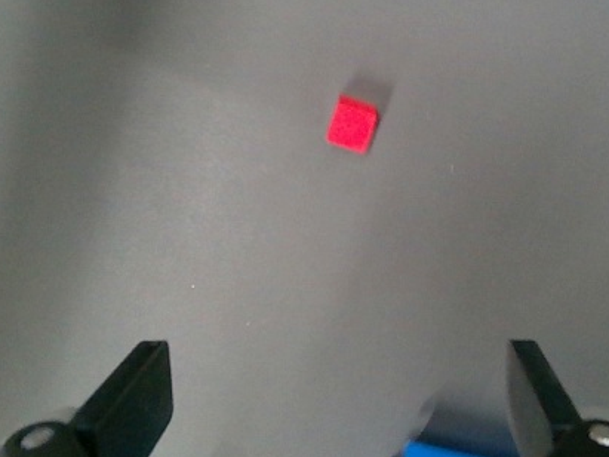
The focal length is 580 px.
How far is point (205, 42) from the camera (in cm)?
50.2
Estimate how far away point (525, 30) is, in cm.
49.9
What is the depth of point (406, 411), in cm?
65.4
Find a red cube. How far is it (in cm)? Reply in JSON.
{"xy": [353, 123], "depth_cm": 49.9}
